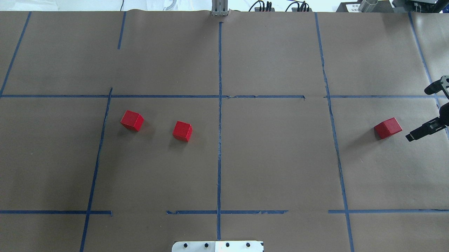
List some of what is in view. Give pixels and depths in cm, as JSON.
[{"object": "aluminium frame post", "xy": [219, 7], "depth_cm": 99.2}]
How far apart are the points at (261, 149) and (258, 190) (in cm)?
13.3
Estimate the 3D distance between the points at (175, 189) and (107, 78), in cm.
49.5
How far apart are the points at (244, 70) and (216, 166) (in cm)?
38.4
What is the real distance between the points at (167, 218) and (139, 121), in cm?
33.0
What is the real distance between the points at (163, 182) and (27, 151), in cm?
47.4
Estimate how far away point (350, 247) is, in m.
0.72
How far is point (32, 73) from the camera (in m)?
0.93
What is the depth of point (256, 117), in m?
0.87
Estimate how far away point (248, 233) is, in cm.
73.6
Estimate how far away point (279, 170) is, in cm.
80.2
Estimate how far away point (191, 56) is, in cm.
95.7
